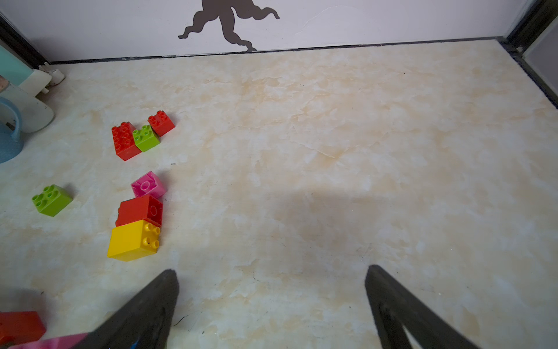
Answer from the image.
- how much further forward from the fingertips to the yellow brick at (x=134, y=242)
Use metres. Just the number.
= 0.102
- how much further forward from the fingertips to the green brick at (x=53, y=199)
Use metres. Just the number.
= 0.171
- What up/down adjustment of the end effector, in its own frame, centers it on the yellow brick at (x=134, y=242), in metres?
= down 0.085
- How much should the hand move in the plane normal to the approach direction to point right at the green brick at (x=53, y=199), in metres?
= left 0.322, down 0.079
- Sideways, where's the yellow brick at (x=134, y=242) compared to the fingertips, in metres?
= left 0.160
